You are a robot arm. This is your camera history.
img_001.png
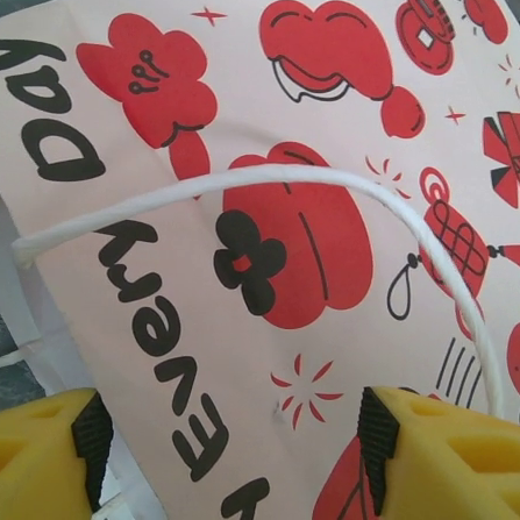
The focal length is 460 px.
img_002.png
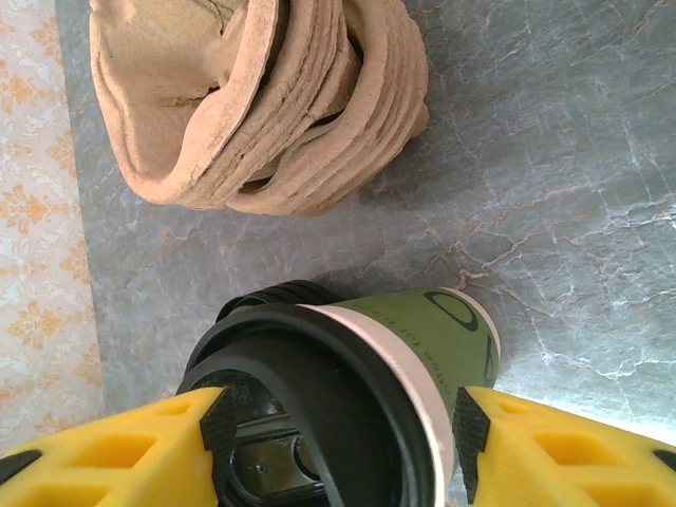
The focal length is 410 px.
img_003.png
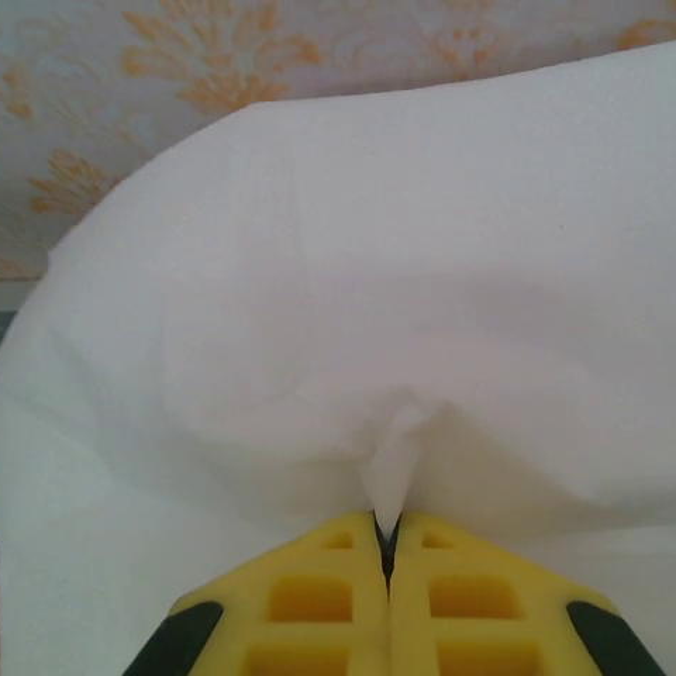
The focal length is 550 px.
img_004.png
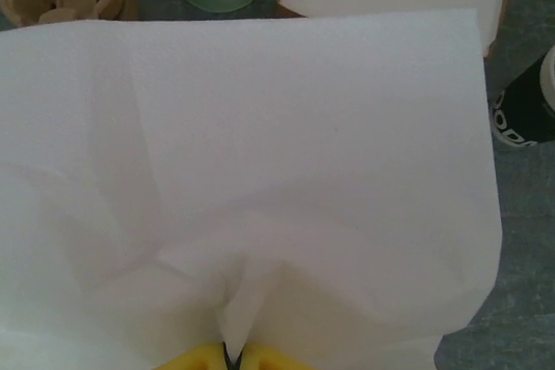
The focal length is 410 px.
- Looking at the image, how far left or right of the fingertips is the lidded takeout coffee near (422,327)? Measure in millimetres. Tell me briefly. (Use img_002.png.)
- Approximately 31 mm to the right.
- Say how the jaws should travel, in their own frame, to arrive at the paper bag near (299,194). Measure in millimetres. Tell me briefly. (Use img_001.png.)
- Estimate: 20 mm to the right, 23 mm up and 63 mm forward.
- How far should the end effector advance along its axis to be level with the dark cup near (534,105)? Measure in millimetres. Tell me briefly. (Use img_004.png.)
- Roughly 280 mm ahead of the tips.
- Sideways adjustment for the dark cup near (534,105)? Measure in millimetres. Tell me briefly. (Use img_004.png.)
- 254 mm to the right, roughly.
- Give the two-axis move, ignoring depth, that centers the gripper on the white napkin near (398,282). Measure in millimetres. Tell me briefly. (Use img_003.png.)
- That's 1 mm to the right and 32 mm up.
